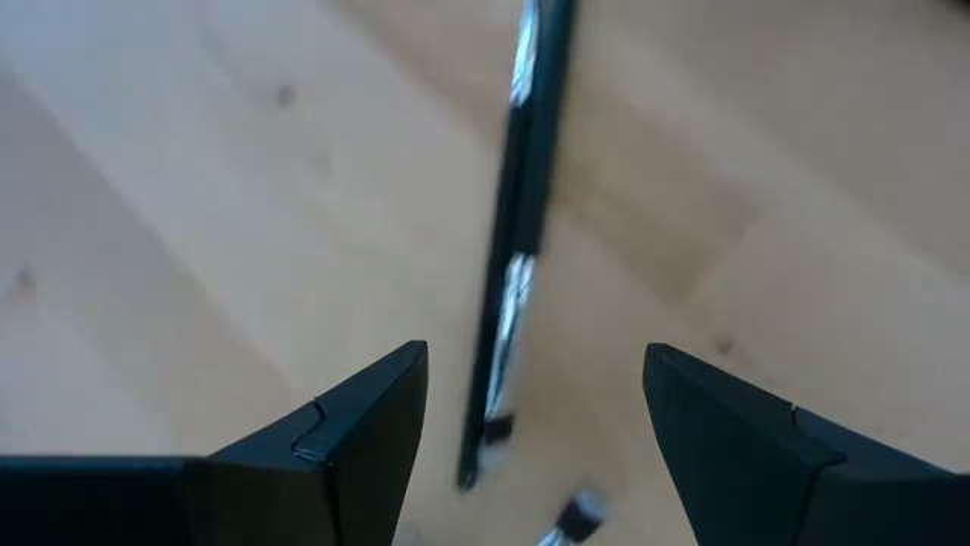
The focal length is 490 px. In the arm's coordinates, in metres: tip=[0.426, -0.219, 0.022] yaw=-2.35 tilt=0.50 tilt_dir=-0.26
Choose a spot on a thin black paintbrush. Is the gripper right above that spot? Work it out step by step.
Thin black paintbrush: at (543, 28)
Spot straight below the gripper: (549, 355)
Gap right in the image ≈ 0.001 m
Gap up in the image ≈ 0.088 m
Image right, in the arm's axes = (cos(yaw), sin(yaw)) = (cos(-2.35), sin(-2.35)) = (-0.703, -0.711)
Image up, in the arm's axes = (-sin(yaw), cos(yaw)) = (0.711, -0.703)
Move = gap right * image right + gap up * image up = 0.001 * (-0.703, -0.711) + 0.088 * (0.711, -0.703) = (0.062, -0.063) m
Target = tip + move = (0.426, -0.219) + (0.062, -0.063) = (0.488, -0.282) m
Length of the move = sqrt(0.062^2 + (-0.063)^2) = 0.088 m
Lined up (within 0.02 m)? 0.088 >= 0.02, so no
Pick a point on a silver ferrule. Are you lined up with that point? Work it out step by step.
Silver ferrule: at (517, 288)
Spot straight below the gripper: (549, 355)
Gap right in the image ≈ -0.008 m
Gap up in the image ≈ 0.018 m
Image right, in the arm's axes = (cos(yaw), sin(yaw)) = (cos(-2.35), sin(-2.35)) = (-0.703, -0.711)
Image up, in the arm's axes = (-sin(yaw), cos(yaw)) = (0.711, -0.703)
Move = gap right * image right + gap up * image up = -0.008 * (-0.703, -0.711) + 0.018 * (0.711, -0.703) = (0.018, -0.007) m
Target = tip + move = (0.426, -0.219) + (0.018, -0.007) = (0.444, -0.226) m
Length of the move = sqrt(0.018^2 + (-0.007)^2) = 0.019 m
Lined up (within 0.02 m)? 0.019 < 0.02, so yes
